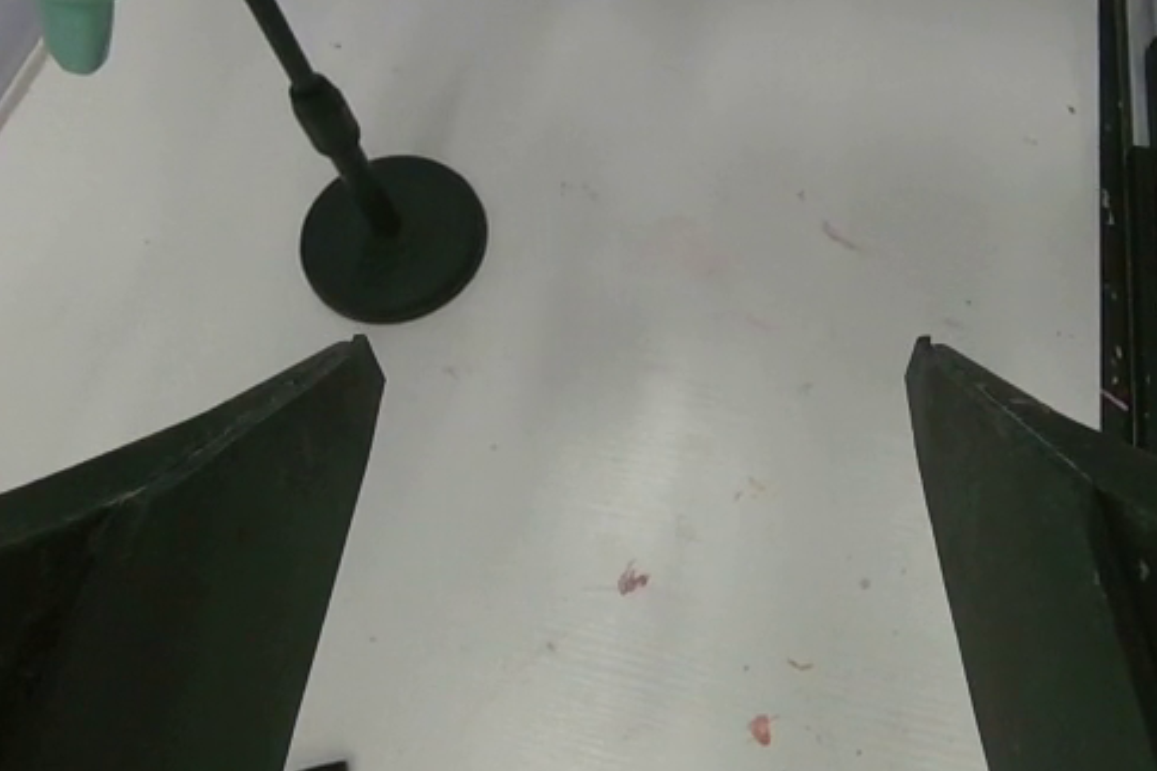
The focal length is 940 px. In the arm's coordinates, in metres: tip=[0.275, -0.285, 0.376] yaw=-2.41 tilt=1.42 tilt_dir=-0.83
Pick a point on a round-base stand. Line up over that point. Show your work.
Round-base stand: at (380, 278)
Spot straight below the gripper: (694, 667)
Gap right in the picture ≈ -0.180 m
Gap up in the picture ≈ 0.205 m
Picture right, in the arm's axes = (cos(yaw), sin(yaw)) = (cos(-2.41), sin(-2.41)) = (-0.744, -0.668)
Picture up, in the arm's axes = (-sin(yaw), cos(yaw)) = (0.668, -0.744)
Move = gap right · picture right + gap up · picture up = -0.180 · (-0.744, -0.668) + 0.205 · (0.668, -0.744) = (0.271, -0.032) m
New position = tip + move = (0.275, -0.285) + (0.271, -0.032) = (0.546, -0.317) m
Distance to move = √(0.271² + (-0.032)²) = 0.273 m
Lined up already (within 0.02 m)? 0.273 ≥ 0.02, so no
